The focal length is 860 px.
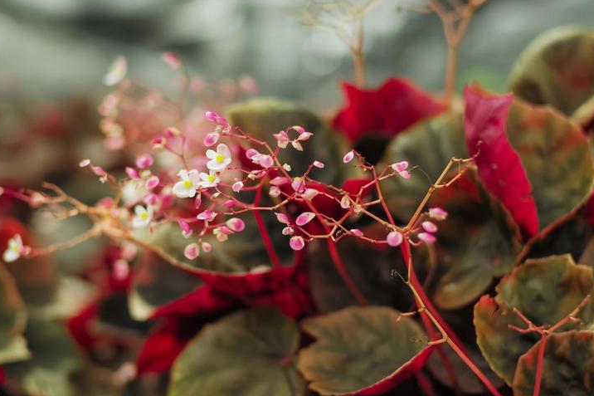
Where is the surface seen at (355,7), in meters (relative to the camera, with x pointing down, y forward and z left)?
(-0.16, 0.75, -0.05)

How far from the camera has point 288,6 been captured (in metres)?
0.88

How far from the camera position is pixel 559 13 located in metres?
7.02

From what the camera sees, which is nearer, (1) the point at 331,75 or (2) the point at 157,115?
(2) the point at 157,115

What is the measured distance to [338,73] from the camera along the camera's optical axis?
1275cm

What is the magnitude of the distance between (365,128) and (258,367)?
10.1 inches

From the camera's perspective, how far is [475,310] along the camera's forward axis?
1.91 ft

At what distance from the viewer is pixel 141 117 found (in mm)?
1145

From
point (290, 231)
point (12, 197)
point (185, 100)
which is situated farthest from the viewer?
point (12, 197)

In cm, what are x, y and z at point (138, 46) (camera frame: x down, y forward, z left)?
(-292, 1641, 306)

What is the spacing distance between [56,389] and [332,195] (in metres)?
0.39

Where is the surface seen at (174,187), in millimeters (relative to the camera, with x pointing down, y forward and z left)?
(-7, 568, 82)

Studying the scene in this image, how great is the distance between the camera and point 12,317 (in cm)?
81

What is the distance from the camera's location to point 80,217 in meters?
1.40

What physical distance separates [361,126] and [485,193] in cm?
17

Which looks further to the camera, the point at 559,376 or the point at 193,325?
the point at 193,325

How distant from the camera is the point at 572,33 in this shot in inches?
32.1

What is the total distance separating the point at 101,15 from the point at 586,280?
484 inches

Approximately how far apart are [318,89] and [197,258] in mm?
12317

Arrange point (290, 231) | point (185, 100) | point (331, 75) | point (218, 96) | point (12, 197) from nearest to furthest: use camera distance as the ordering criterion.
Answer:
point (290, 231) < point (185, 100) < point (218, 96) < point (12, 197) < point (331, 75)

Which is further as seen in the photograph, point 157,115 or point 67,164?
point 67,164

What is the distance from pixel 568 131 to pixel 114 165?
1.01 metres

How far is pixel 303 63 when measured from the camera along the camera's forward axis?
475 inches
